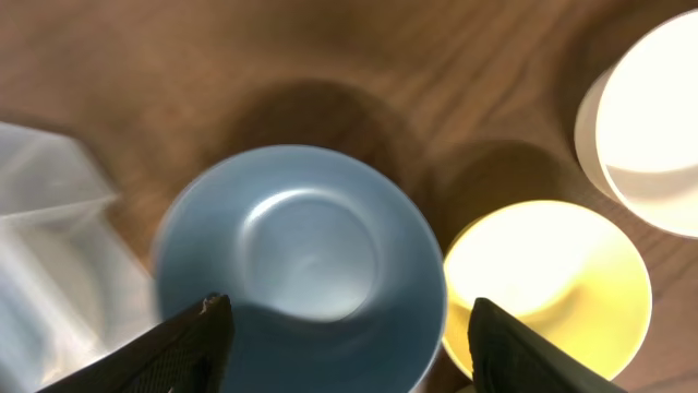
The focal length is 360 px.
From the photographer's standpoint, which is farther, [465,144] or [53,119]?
[53,119]

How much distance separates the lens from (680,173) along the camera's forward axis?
231mm

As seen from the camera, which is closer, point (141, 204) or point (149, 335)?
point (149, 335)

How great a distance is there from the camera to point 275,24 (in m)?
0.247

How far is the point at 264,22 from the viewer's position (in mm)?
248

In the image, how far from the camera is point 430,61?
240 mm

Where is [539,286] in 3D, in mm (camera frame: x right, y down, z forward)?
(134, 63, 244)

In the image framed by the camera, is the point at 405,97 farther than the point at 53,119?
No

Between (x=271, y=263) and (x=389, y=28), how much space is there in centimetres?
18.1

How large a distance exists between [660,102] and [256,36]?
273 mm

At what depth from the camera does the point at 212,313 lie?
0.090m

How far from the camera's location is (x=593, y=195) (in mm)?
238

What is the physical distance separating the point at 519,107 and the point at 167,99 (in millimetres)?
250

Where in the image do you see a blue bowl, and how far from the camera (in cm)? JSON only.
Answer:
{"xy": [296, 262], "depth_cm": 24.8}

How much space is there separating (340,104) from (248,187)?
86mm

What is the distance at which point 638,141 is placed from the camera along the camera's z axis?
23.1 centimetres

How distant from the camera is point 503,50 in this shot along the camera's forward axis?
0.772ft

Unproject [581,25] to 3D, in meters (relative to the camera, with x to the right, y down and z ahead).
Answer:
(0.155, -0.111, 0.229)
